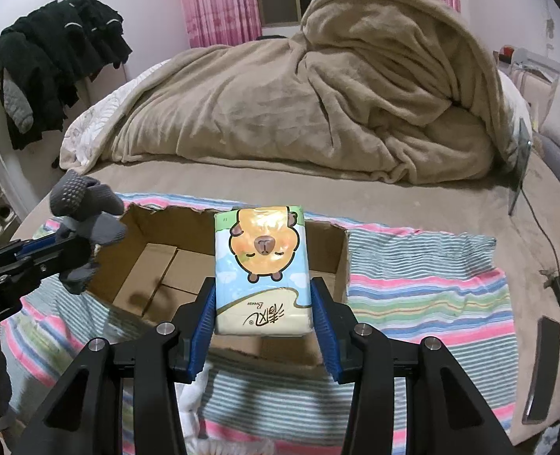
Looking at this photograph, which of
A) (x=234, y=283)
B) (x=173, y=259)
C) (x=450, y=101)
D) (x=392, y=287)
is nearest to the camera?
(x=234, y=283)

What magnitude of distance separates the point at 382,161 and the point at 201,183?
0.34m

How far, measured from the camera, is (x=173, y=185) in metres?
0.45

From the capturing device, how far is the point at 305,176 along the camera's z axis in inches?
17.20

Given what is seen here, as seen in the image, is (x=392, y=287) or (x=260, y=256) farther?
(x=392, y=287)

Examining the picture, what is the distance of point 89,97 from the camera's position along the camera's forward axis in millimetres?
1119

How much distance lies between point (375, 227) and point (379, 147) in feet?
0.56

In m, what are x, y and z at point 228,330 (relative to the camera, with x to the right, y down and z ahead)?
(-0.023, 0.047, 0.101)

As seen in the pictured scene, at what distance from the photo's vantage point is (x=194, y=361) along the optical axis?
0.07 metres

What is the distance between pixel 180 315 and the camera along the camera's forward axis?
84mm

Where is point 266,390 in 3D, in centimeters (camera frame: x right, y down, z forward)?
(-1.0, 14.3, 17.7)

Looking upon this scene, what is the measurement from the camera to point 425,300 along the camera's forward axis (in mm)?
217

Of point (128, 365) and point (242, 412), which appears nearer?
point (128, 365)

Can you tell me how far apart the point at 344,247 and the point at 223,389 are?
0.17 metres

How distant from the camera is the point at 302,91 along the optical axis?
389mm

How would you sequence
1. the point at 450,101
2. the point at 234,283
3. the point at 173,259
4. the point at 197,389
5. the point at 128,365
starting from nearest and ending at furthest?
the point at 128,365
the point at 234,283
the point at 197,389
the point at 173,259
the point at 450,101

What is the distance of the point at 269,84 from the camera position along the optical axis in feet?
1.30

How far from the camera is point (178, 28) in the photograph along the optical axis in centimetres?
195.3

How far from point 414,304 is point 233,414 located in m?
0.21

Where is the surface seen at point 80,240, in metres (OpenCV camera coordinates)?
(-0.129, 0.010, 0.118)

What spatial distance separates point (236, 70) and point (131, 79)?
1910 millimetres

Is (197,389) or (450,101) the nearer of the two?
(197,389)

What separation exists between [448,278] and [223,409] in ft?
0.94
